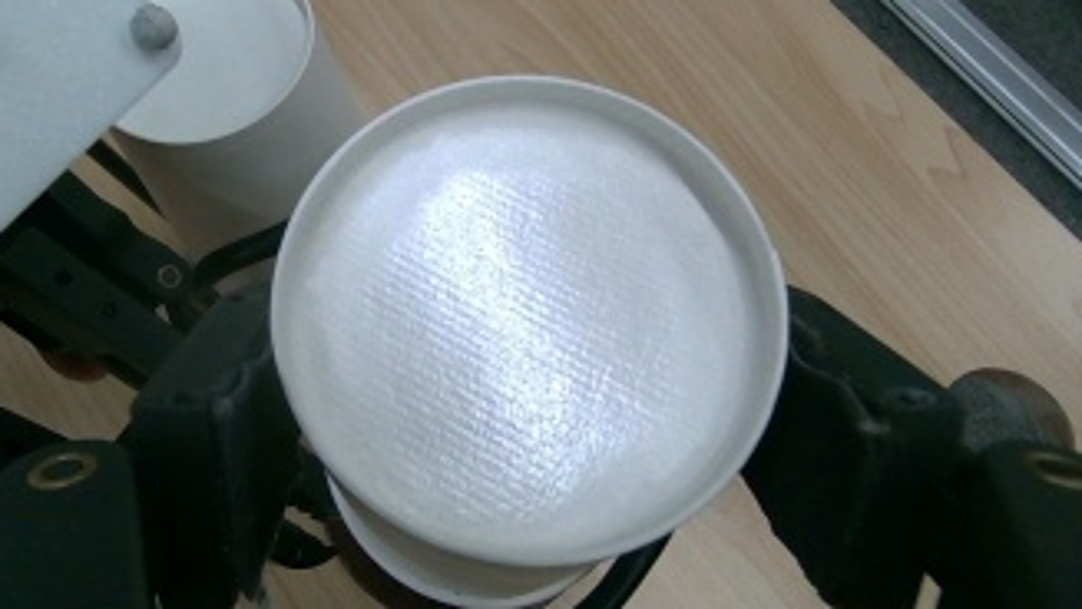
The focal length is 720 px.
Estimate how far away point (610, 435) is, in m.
0.07
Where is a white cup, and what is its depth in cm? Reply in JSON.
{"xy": [239, 124], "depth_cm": 15.6}
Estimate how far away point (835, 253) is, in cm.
30.0
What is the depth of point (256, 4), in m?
0.17
